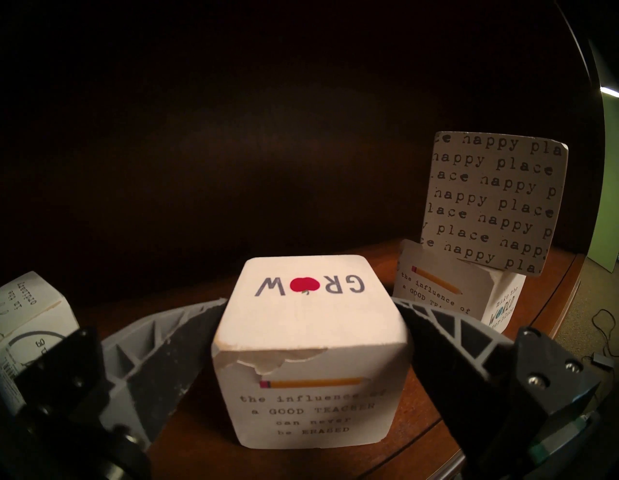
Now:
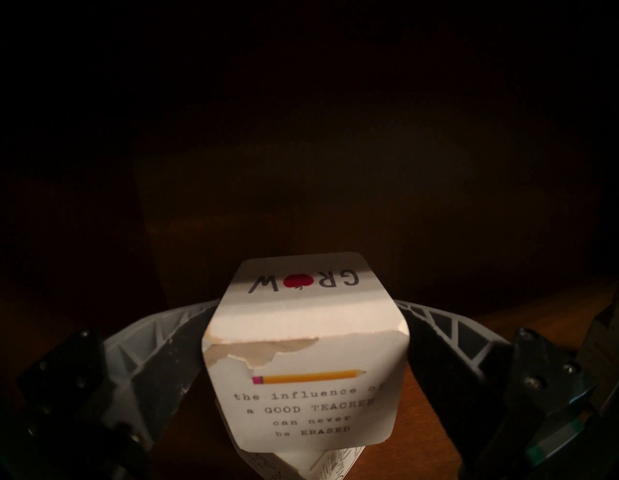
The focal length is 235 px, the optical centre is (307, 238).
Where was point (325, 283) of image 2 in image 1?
moved
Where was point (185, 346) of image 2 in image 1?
on the gripper
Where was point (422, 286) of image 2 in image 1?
[242, 237]
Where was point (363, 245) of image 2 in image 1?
[161, 191]
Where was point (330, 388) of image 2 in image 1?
moved
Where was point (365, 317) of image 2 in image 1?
moved
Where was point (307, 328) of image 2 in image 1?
moved
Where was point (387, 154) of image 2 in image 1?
[177, 89]
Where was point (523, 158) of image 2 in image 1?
[340, 102]
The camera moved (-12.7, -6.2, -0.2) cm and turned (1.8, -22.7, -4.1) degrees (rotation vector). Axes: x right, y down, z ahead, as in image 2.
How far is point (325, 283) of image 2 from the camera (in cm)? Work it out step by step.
In image 1: it moved, so can't triangulate
Estimated depth ≈ 10.8 cm
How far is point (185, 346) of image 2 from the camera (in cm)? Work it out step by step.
In image 1: it moves with the camera, so can't triangulate
Estimated depth ≈ 7.8 cm
